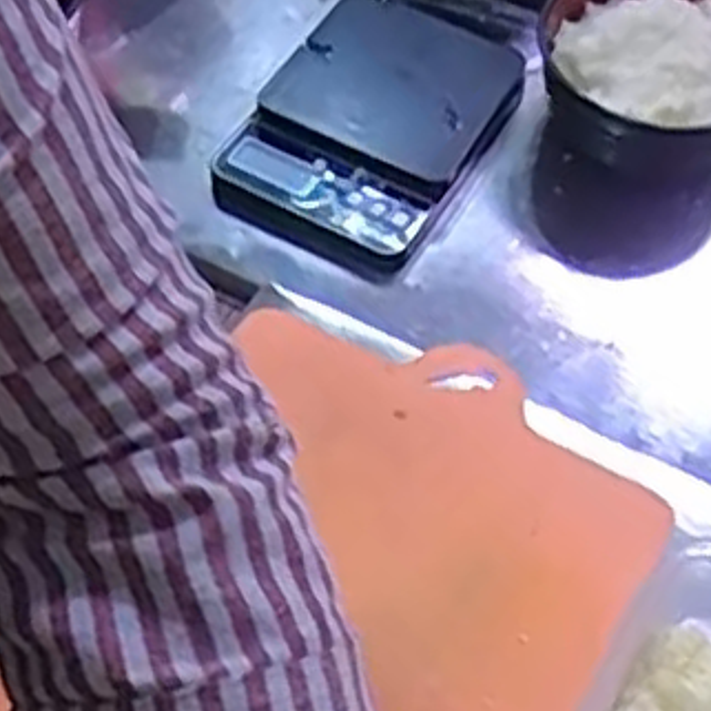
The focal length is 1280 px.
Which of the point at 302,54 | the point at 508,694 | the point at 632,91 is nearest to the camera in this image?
the point at 508,694

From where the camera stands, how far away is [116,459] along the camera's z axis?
1.069ft

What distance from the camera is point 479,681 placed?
1.895 ft

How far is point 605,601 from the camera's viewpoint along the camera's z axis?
0.583 metres

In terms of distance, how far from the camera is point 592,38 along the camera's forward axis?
29.04 inches

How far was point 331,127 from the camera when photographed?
2.474 ft

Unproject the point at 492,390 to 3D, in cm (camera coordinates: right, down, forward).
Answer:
(6.9, 1.8, 64.4)

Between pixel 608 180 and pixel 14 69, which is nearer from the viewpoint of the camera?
pixel 14 69

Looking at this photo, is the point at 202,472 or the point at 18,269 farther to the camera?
the point at 202,472

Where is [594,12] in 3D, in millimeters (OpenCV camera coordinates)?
(147, -211, 768)

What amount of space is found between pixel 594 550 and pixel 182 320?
322 mm

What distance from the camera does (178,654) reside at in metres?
0.322

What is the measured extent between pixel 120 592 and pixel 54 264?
8.6 cm

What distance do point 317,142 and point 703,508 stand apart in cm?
30.0

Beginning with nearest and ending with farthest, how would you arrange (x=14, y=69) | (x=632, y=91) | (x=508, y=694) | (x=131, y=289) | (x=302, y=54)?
1. (x=14, y=69)
2. (x=131, y=289)
3. (x=508, y=694)
4. (x=632, y=91)
5. (x=302, y=54)

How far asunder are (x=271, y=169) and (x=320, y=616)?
1.480 ft

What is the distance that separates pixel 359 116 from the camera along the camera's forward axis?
0.761 metres

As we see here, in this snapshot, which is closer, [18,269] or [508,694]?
[18,269]

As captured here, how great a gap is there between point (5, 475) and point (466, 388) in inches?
13.86

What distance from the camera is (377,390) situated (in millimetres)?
650

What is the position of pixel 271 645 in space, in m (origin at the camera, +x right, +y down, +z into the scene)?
(-0.021, 0.072, 0.326)

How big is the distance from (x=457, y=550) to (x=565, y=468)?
69 mm

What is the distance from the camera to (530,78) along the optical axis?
0.784 metres
